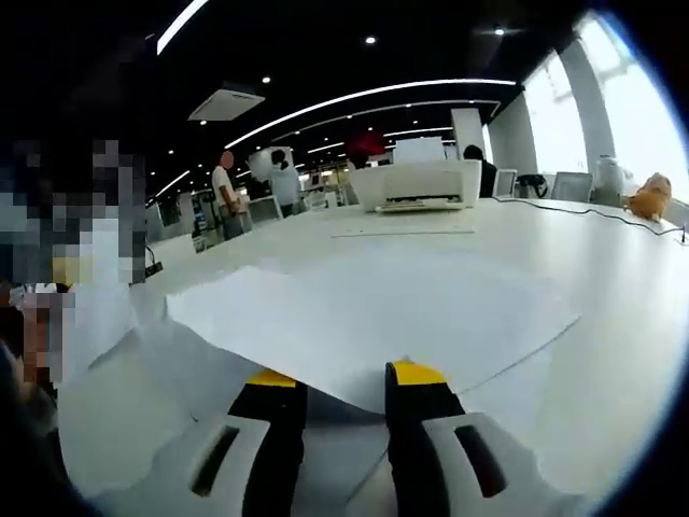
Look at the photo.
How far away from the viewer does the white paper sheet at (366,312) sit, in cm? 17.9 cm.
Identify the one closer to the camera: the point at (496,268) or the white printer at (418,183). The point at (496,268).
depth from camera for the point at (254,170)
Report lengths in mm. 5107 mm.
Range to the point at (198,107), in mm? 2059 mm.
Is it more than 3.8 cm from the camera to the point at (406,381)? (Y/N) Y.
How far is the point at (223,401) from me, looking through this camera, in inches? 4.0 in.
